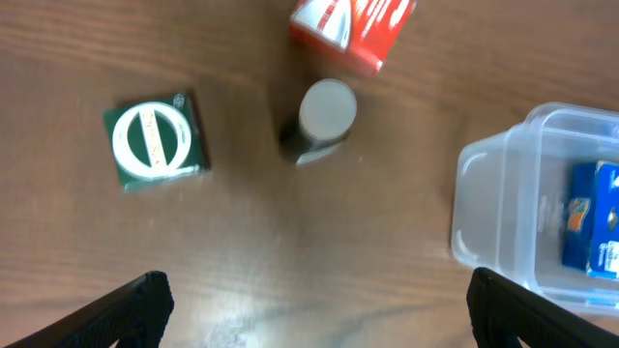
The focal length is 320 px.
Q: Is the left half of the image free of the green box at 153,130?
(A) no (B) yes
A: (A)
Q: Suppose a robot must pull the green box at 153,130, not push it, so it lines up with the image centre. Which side of the green box at 153,130 should the gripper hold, right or left?
(A) left (B) right
A: (B)
Q: Does hugging the left side of the frame give more or less clearance from the blue box at 592,230 than hugging the right side?
(A) less (B) more
A: (B)
Q: Were the blue box at 592,230 exchanged with an item placed at the very middle of the picture, in which direction, right or left, would the blue box at 592,230 be carried?
(A) right (B) left
A: (B)
